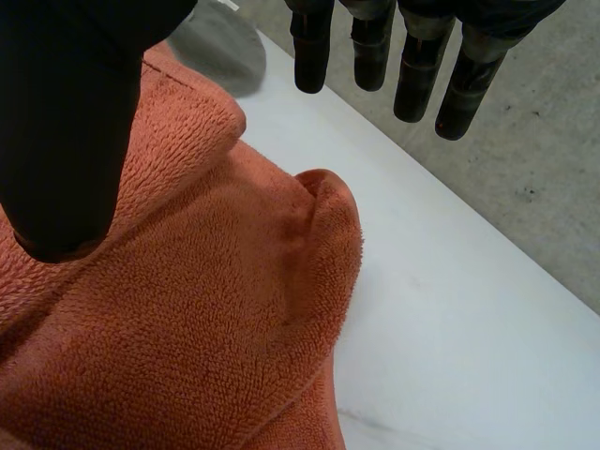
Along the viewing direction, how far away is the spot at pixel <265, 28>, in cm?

It's roughly 81.7 centimeters from the lens.

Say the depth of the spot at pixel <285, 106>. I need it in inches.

It's 20.4 inches away.

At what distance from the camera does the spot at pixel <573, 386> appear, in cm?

Estimated at 34.5 centimeters.

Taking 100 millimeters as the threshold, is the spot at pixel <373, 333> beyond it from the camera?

yep

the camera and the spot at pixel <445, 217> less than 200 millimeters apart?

nope

